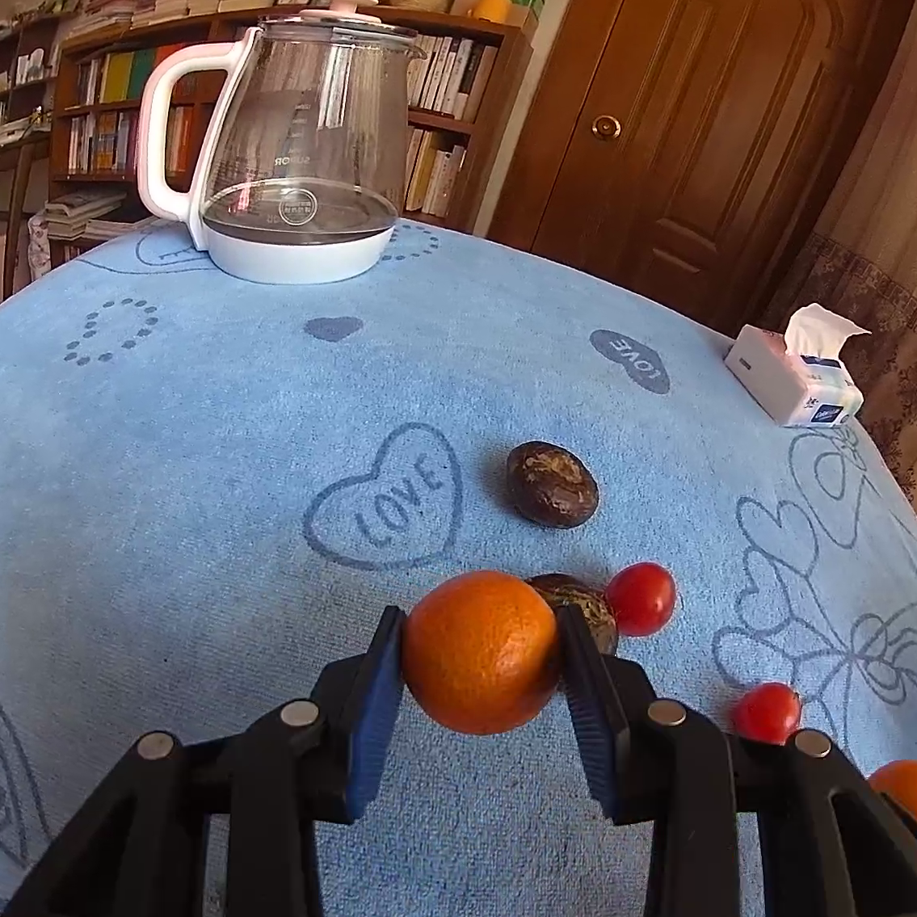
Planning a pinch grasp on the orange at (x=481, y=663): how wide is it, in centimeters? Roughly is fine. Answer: 3 centimeters
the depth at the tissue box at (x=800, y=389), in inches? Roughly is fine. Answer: Close to 13 inches.
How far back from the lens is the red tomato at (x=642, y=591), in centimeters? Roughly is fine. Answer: Roughly 17 centimeters from the viewpoint.
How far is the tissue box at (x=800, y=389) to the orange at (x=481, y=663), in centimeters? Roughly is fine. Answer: The distance is about 37 centimeters.
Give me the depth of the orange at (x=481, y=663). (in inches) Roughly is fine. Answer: Close to 4 inches.
